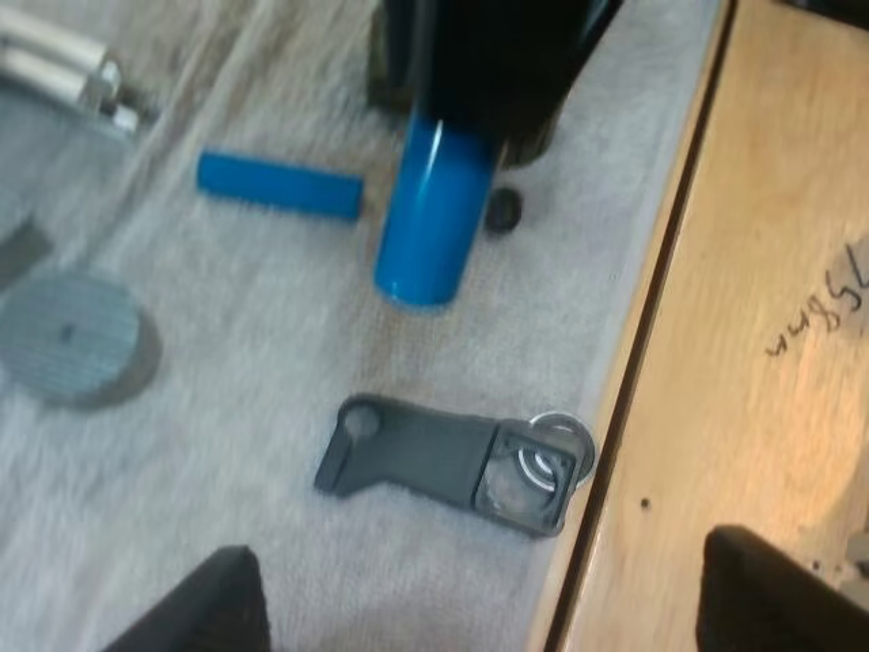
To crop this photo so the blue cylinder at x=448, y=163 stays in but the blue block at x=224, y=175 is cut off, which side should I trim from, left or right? Left.
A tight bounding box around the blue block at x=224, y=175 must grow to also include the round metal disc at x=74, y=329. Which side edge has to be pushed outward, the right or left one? Left.
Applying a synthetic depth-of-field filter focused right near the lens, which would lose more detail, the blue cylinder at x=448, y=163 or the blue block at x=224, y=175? The blue block.
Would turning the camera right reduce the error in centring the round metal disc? No.
